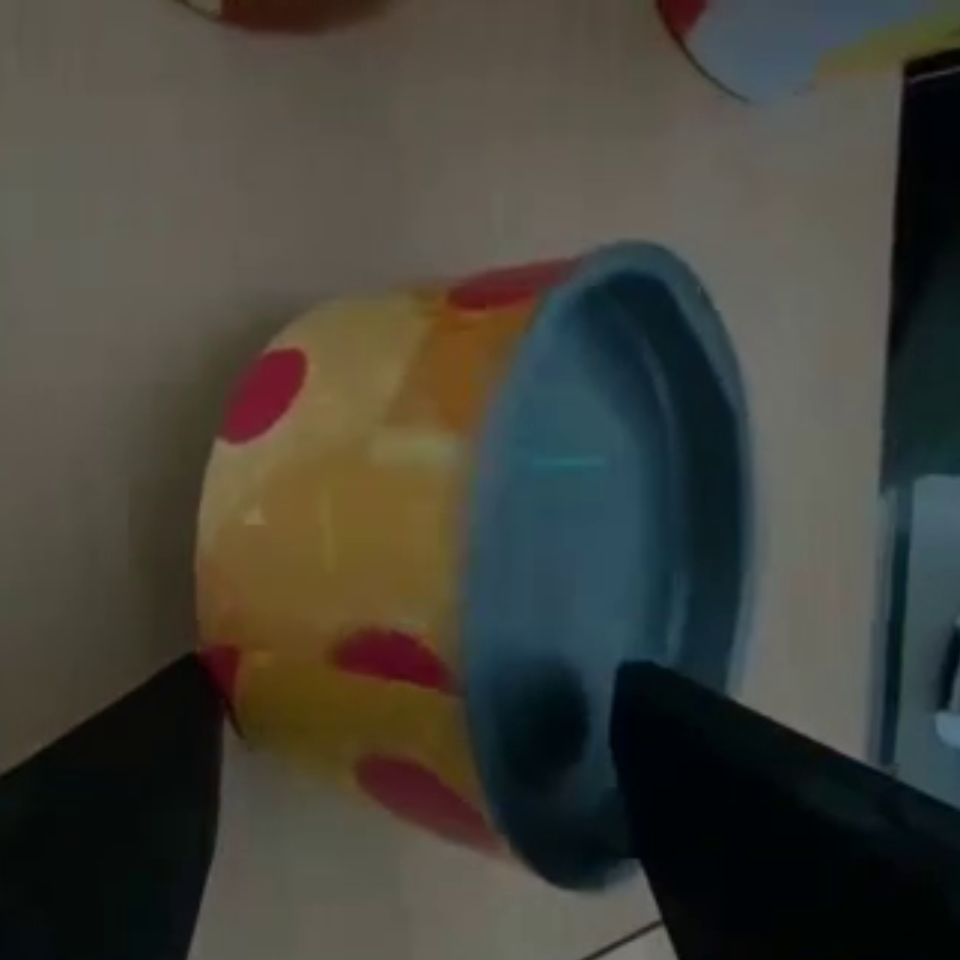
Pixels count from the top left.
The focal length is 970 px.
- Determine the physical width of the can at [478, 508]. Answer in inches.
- 2.7 in
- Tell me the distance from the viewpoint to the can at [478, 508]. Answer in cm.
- 8.3 cm
